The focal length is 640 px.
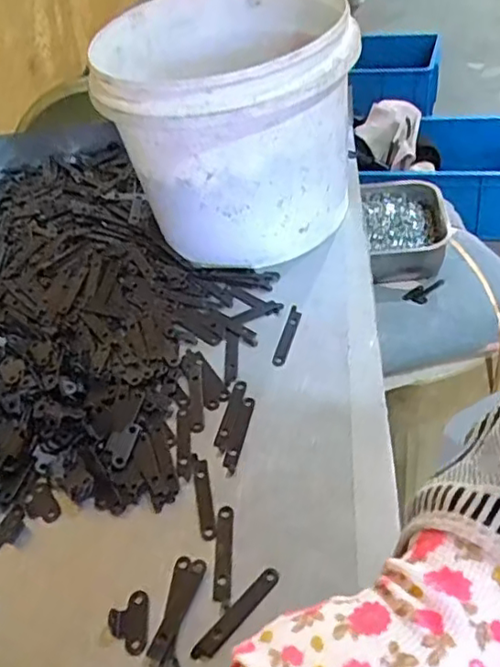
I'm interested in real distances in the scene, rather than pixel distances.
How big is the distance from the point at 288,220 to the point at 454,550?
0.293m

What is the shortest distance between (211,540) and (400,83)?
2.084 m

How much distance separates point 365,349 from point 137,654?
0.220 metres

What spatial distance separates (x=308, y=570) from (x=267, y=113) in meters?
0.268

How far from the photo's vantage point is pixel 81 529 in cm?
35.5

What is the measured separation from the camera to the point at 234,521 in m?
0.341

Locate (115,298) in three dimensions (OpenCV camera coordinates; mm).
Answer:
(-101, -26, 479)

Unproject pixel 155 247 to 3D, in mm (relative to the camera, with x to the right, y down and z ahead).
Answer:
(-78, -71, 522)

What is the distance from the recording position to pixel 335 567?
1.023ft

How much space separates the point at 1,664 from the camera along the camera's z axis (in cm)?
30.8

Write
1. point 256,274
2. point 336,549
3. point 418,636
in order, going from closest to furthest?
point 418,636
point 336,549
point 256,274

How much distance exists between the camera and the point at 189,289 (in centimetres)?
48.5

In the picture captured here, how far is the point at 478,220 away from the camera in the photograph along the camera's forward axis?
171.9 cm

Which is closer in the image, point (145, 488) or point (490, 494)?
point (490, 494)

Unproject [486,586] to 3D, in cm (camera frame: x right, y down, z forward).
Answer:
(8.2, 8.7, 21.8)

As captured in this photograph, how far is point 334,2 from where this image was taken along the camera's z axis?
45.8cm

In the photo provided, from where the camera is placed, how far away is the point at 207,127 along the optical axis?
400 millimetres

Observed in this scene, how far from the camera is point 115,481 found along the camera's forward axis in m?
0.368

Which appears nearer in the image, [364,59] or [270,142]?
[270,142]

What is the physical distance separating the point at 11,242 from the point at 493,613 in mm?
473

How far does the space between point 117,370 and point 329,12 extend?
1.029ft

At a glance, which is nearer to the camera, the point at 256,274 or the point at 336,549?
the point at 336,549

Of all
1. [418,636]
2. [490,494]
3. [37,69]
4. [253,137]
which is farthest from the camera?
[37,69]
